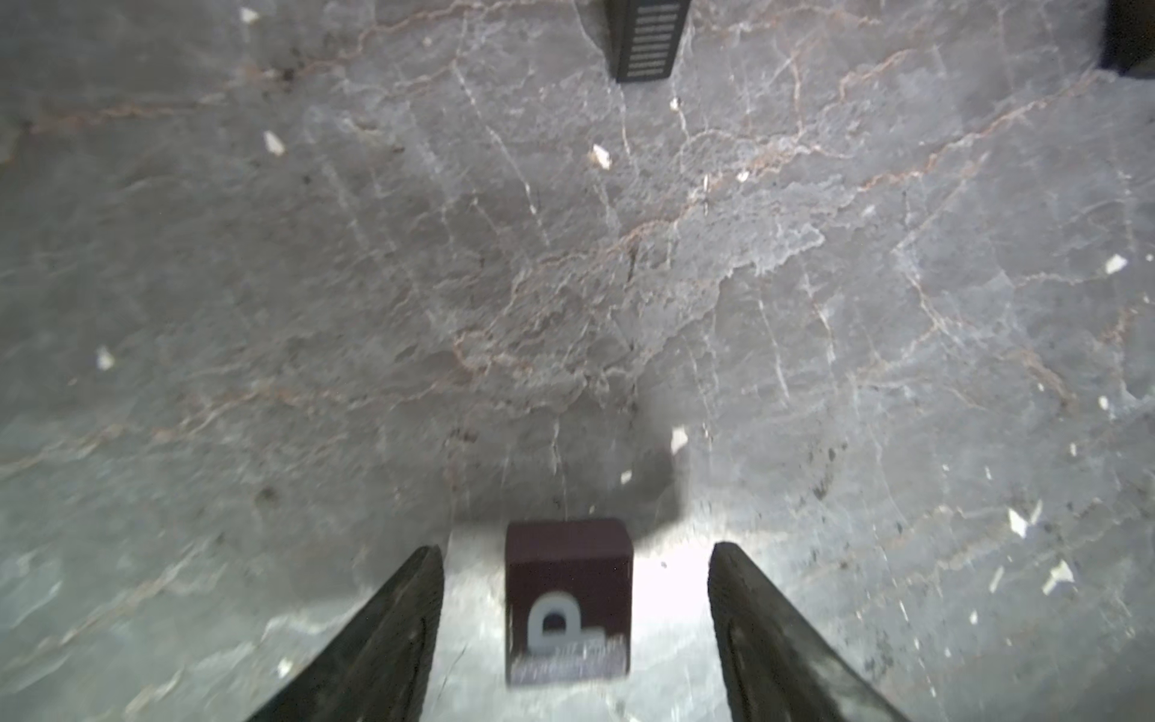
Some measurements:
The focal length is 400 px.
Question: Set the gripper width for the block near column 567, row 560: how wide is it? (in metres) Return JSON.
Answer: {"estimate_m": 0.028}

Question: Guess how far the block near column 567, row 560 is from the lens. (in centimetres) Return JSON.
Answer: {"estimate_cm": 9.0}

